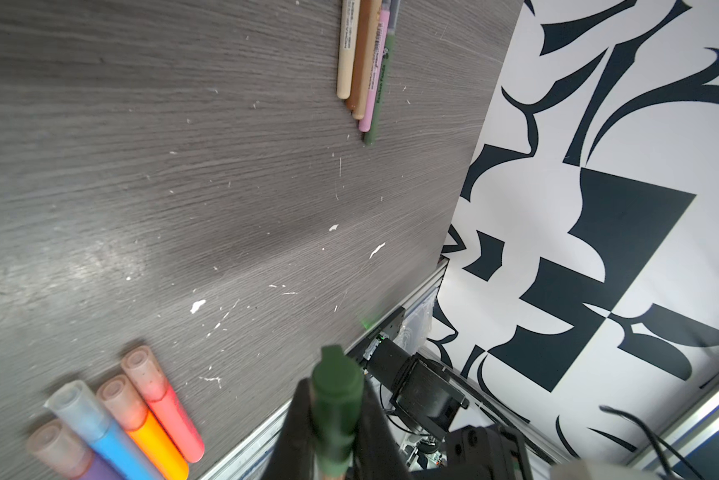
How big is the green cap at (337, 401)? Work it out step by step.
Actual span: about 3.9 cm
Opposite edges: (337, 345), (337, 475)
Span in pixels = 475 - 345 = 130 px
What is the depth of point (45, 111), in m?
0.105
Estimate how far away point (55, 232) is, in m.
0.121
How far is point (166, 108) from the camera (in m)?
0.133
